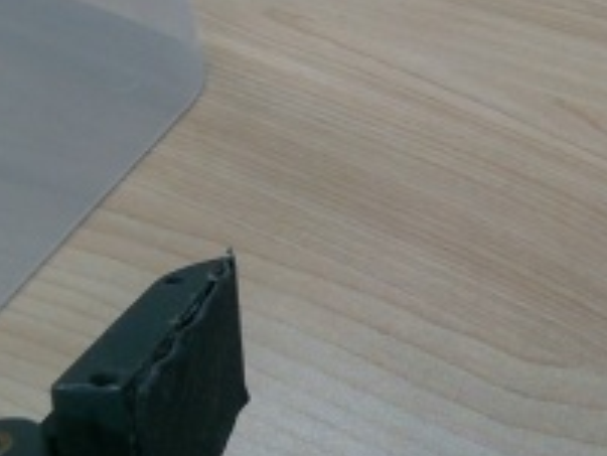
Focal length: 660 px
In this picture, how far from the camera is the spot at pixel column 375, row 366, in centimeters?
The spot at pixel column 375, row 366 sits about 16.9 cm away.

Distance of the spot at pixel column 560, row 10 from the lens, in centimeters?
Its depth is about 24.9 cm.

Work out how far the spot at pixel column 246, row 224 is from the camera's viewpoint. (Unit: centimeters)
That's 20.1 cm.

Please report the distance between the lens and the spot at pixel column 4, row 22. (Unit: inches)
6.3 in.

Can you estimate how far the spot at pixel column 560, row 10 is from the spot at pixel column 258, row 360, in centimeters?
Straight line: 18.1 cm.

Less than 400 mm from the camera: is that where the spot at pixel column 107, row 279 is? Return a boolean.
true

